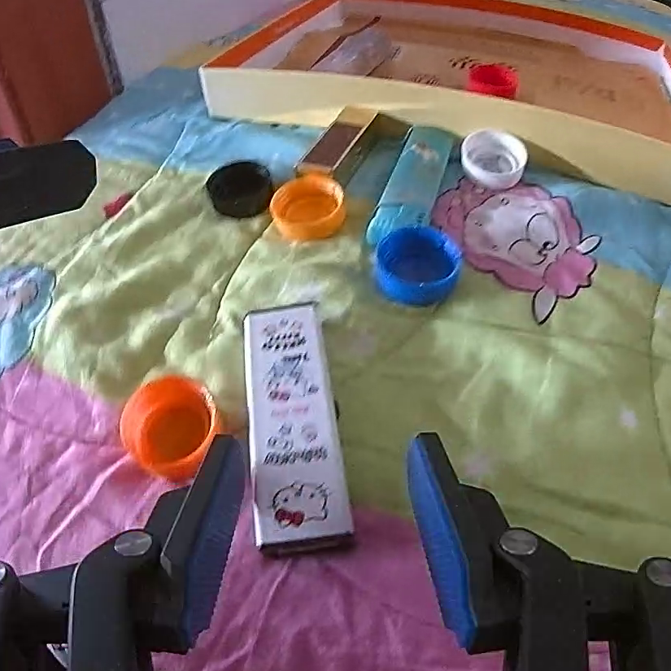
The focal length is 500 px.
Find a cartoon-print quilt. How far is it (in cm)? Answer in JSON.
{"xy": [653, 379], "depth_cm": 14.6}
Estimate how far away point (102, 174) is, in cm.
25.3
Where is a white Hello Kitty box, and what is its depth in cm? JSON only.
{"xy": [301, 493], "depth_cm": 12.4}
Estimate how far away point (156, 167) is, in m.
0.25
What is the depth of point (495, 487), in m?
0.13
